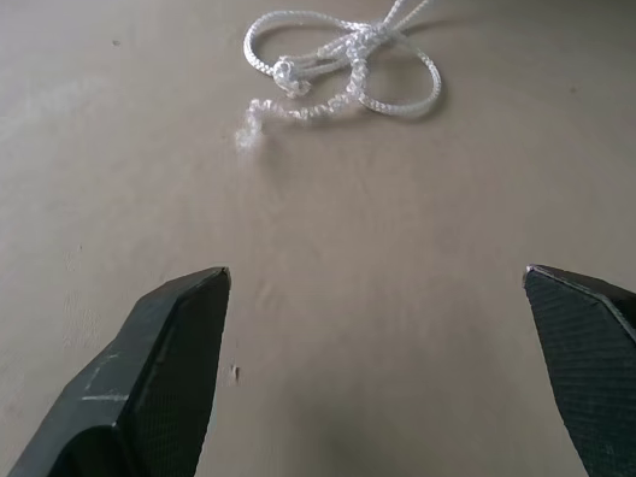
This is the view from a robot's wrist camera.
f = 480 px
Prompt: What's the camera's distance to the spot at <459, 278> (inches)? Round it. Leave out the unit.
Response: 5

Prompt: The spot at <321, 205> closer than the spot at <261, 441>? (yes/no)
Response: No.

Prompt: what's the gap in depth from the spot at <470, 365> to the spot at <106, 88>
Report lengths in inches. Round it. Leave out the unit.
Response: 2

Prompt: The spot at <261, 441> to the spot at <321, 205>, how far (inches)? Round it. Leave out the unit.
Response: 3

